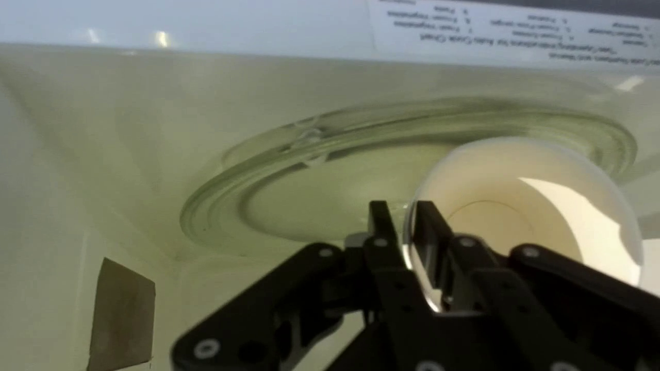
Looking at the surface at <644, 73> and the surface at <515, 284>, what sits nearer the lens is the surface at <515, 284>.
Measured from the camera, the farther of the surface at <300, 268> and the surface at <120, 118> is the surface at <120, 118>.
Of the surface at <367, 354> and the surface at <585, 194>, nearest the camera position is the surface at <367, 354>.
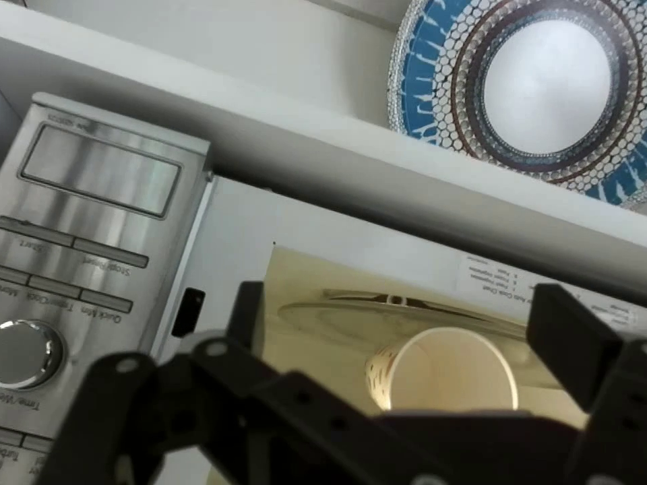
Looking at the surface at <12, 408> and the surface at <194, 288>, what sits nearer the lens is the surface at <12, 408>.
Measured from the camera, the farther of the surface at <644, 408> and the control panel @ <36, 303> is the control panel @ <36, 303>.
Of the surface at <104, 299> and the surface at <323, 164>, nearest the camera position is the surface at <104, 299>.
